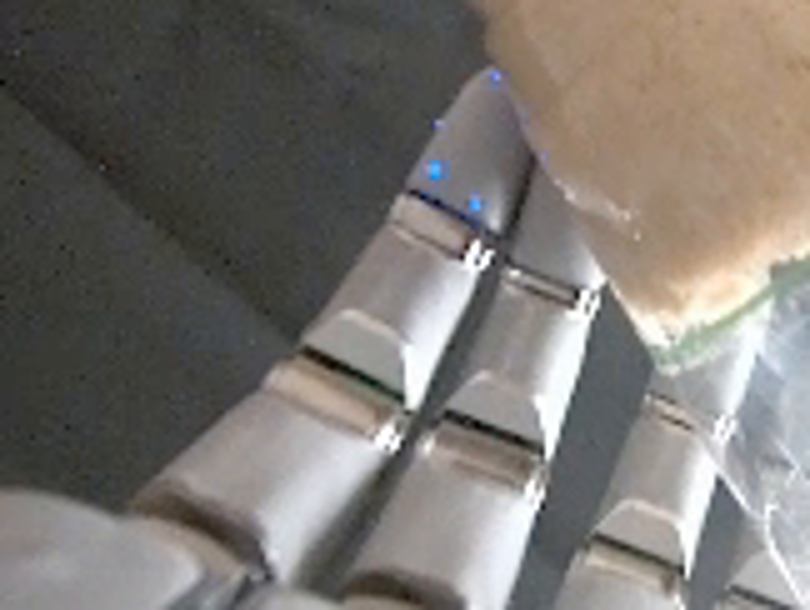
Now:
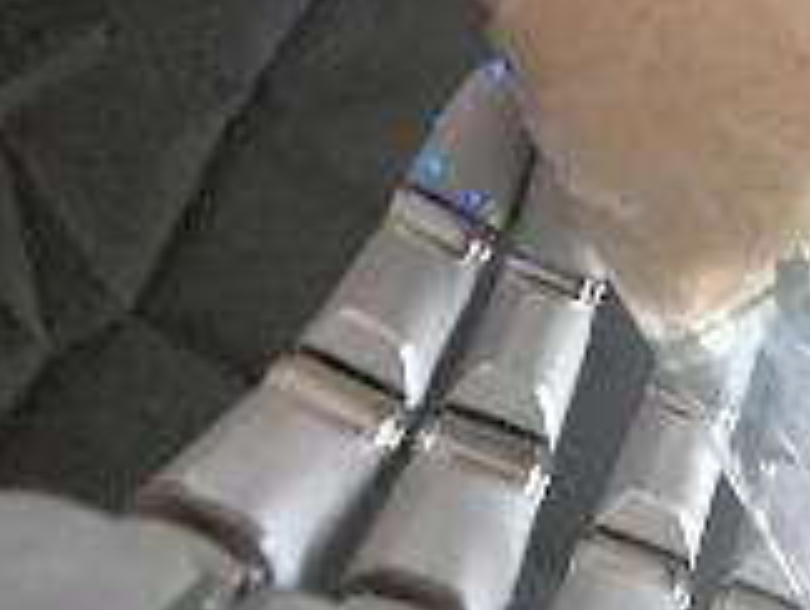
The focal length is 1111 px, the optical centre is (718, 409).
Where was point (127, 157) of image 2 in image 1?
out of view
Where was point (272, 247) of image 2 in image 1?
out of view
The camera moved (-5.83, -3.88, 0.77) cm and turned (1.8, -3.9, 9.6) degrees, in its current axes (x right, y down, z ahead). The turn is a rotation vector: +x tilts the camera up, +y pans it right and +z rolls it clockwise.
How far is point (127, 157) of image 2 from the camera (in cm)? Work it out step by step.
Match in image 1: out of view, so can't triangulate
Depth by eye ≈ 45.9 cm
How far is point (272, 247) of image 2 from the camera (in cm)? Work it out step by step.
Match in image 1: out of view, so can't triangulate
Depth by eye ≈ 47.6 cm
